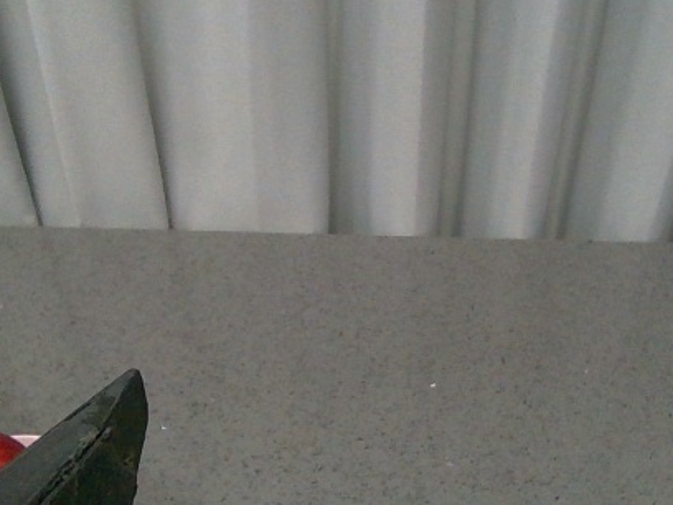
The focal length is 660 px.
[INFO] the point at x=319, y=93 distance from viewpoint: 626mm.
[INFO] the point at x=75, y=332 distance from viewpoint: 559mm.
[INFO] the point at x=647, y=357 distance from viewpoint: 527mm.
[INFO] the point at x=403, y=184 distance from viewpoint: 670mm.
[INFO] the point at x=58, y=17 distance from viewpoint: 570mm.
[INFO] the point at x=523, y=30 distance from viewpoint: 595mm.
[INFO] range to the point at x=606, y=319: 569mm.
